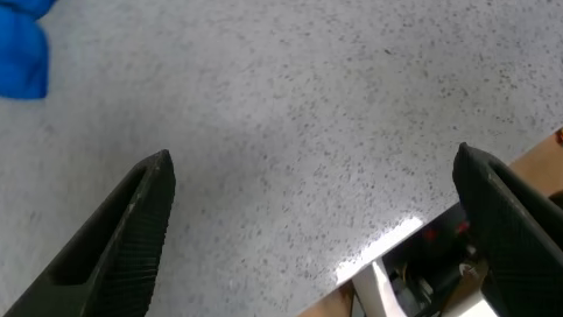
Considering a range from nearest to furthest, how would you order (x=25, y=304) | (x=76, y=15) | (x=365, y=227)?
(x=25, y=304), (x=365, y=227), (x=76, y=15)

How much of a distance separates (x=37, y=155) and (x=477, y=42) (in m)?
0.44

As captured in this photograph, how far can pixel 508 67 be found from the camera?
36.9 cm

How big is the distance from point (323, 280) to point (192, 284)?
0.405ft

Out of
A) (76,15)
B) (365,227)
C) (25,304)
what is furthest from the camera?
(76,15)

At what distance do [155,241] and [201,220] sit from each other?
0.26m

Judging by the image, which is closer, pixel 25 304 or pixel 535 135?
pixel 25 304

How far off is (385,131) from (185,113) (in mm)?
194

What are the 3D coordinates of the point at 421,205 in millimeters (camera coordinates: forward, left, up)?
(356, -133, -45)

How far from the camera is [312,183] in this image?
1.179 feet

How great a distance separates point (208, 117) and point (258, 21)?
10.7 cm

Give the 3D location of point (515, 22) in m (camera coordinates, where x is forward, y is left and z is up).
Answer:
(0.374, -0.232, 0.134)

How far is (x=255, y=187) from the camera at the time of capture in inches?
14.17

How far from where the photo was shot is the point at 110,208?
89mm

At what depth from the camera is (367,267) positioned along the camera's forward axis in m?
0.36

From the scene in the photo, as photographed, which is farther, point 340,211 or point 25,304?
point 340,211

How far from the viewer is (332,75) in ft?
1.22

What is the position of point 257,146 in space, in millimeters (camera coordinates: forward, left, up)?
(364, 23, 11)

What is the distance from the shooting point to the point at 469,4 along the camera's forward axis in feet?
1.23

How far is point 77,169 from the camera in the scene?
14.34 inches

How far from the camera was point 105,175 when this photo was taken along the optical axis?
0.36m

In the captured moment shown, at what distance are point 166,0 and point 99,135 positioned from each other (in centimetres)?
14.9
